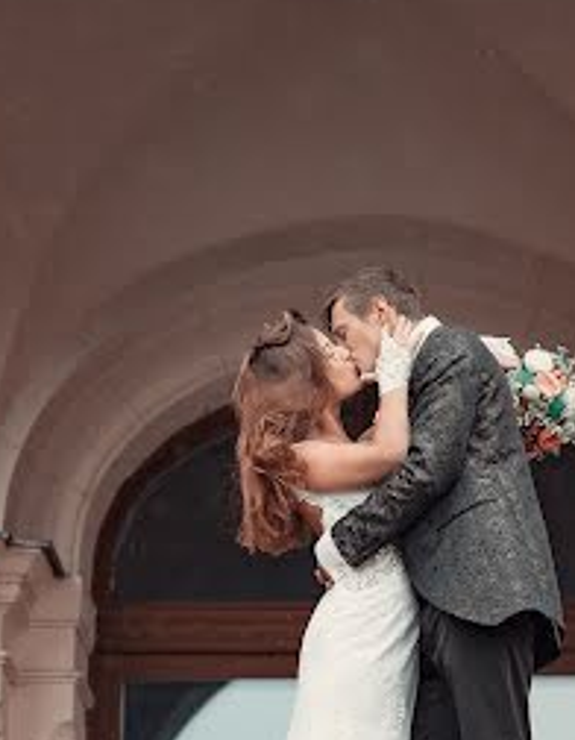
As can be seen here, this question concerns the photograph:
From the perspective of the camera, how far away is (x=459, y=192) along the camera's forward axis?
545 inches

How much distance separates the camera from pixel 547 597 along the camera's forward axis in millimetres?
8445

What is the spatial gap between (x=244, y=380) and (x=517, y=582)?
2.93 feet

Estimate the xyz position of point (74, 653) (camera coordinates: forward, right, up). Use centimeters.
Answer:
(1351, -83, -111)

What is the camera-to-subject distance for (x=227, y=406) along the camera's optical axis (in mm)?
14378

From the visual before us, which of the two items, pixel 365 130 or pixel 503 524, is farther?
pixel 365 130

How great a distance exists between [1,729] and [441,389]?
501 centimetres

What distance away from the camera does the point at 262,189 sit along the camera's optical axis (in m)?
13.9

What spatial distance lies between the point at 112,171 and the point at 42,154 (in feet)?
1.18

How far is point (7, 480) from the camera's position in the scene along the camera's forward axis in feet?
44.3

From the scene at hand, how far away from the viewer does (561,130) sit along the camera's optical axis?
13.6 m

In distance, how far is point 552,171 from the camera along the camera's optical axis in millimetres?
13721

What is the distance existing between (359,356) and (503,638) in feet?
2.71

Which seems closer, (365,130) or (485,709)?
(485,709)

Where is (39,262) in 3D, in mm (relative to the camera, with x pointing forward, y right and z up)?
(13625, -976, 421)

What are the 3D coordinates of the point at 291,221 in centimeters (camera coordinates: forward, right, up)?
(1399, 2, 60)

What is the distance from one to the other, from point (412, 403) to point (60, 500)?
5.38 m

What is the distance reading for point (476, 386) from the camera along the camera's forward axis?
8577mm

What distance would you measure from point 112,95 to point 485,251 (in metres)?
1.69

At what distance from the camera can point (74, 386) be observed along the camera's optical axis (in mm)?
13947

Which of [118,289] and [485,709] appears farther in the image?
[118,289]
